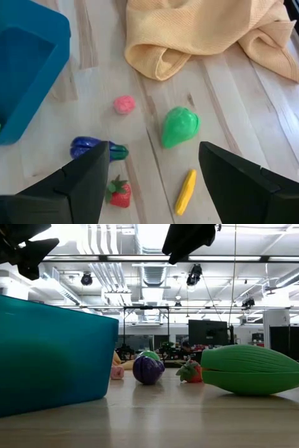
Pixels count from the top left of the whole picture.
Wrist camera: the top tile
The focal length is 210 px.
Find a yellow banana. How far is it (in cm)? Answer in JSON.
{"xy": [185, 191], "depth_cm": 28.8}
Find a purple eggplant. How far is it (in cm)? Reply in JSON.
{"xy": [82, 143], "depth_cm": 26.1}
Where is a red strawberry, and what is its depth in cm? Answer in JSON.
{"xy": [118, 192], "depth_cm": 25.7}
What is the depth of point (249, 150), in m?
0.33
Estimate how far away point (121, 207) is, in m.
0.28
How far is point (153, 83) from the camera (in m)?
0.34
